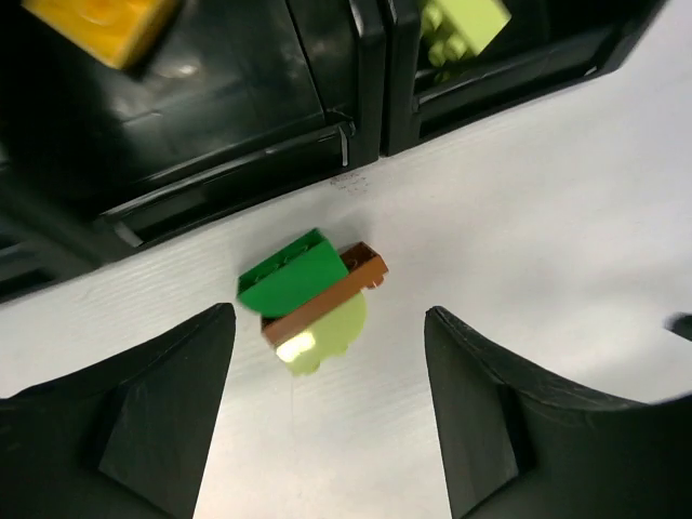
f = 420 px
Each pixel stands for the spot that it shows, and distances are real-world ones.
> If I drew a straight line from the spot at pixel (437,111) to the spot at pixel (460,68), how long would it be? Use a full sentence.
The spot at pixel (437,111) and the spot at pixel (460,68) sit about 21 millimeters from each other.
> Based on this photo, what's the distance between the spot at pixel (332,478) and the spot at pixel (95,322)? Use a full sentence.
The actual distance between the spot at pixel (332,478) and the spot at pixel (95,322) is close to 159 millimeters.
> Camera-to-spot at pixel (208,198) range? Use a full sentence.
Relative to the camera, the spot at pixel (208,198) sits at a depth of 160 millimeters.
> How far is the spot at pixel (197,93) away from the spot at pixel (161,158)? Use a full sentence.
As the crow flies, the spot at pixel (197,93) to the spot at pixel (161,158) is 32 millimeters.
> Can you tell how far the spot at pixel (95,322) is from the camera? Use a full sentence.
The photo places the spot at pixel (95,322) at a depth of 200 millimeters.
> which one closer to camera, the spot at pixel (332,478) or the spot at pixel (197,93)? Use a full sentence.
When the spot at pixel (332,478) and the spot at pixel (197,93) are compared by distance to the camera, the closer is the spot at pixel (197,93).
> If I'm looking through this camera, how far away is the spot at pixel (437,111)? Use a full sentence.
The spot at pixel (437,111) is at a depth of 167 millimeters.
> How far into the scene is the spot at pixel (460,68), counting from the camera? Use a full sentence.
From the lens, the spot at pixel (460,68) is about 168 millimeters away.
